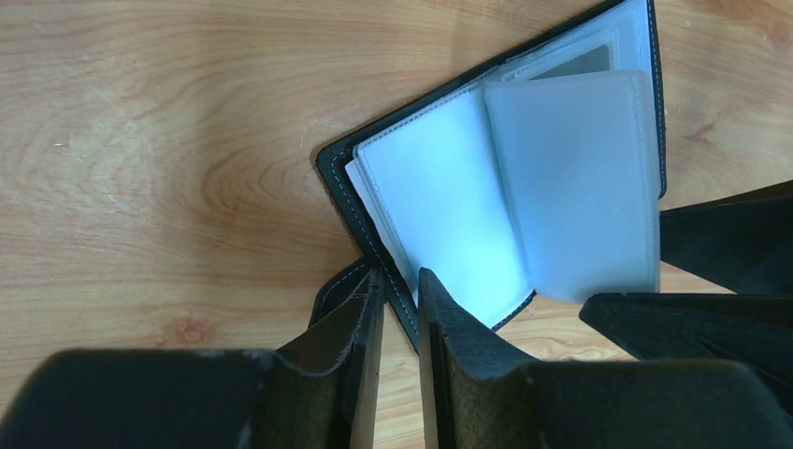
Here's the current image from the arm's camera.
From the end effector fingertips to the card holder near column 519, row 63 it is 90 millimetres.
